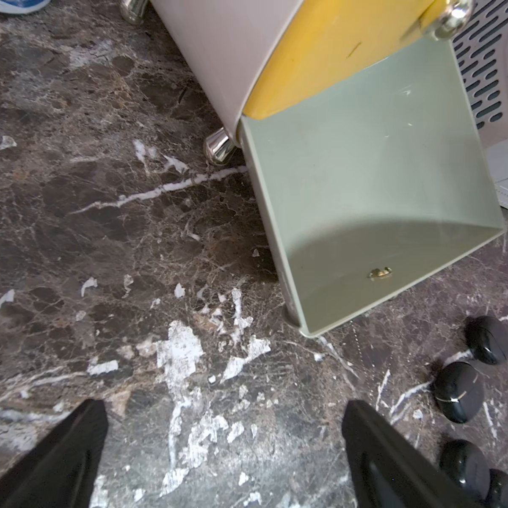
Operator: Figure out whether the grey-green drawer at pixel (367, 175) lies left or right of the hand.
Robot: Right
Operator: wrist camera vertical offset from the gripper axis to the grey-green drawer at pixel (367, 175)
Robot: Up by 3.5 cm
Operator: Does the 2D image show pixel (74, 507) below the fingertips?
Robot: Yes
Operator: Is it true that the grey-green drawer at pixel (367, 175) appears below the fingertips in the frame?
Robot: No
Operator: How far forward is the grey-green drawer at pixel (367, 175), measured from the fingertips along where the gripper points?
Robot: 17.7 cm
